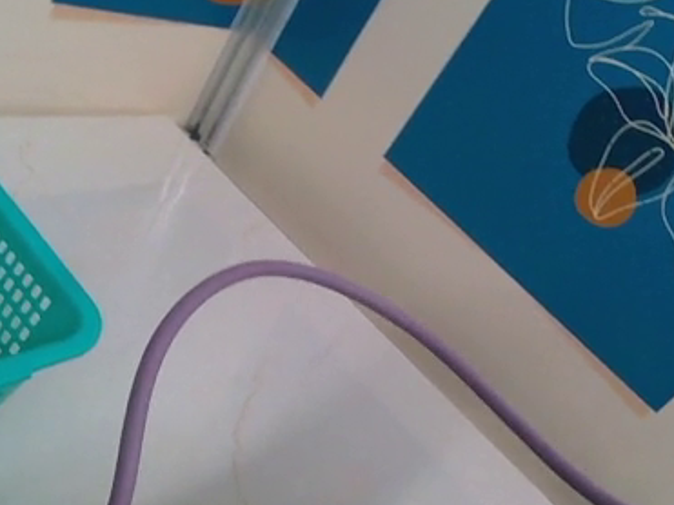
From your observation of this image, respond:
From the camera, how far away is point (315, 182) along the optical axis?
90.7 centimetres

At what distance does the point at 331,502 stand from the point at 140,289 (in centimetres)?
25.2

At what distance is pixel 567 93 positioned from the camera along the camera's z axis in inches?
28.44

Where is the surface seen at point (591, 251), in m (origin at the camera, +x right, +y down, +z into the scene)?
(0.264, -0.001, 0.729)

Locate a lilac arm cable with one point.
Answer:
(353,291)

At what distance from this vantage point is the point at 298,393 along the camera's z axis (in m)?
0.648

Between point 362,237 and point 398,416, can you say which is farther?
point 362,237

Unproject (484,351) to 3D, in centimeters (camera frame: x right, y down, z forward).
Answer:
(17.0, 11.4, 81.0)

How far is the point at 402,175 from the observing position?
0.839 m

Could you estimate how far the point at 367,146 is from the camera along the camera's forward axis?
859 millimetres

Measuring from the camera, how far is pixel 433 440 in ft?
2.289

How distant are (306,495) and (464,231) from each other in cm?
36.6

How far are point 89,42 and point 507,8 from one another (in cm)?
43.3

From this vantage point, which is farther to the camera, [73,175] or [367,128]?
[367,128]

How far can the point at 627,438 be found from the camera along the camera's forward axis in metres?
0.733

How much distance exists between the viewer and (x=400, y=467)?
0.643m

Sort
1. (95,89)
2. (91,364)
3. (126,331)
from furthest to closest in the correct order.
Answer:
1. (95,89)
2. (126,331)
3. (91,364)

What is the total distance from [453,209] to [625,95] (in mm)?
218
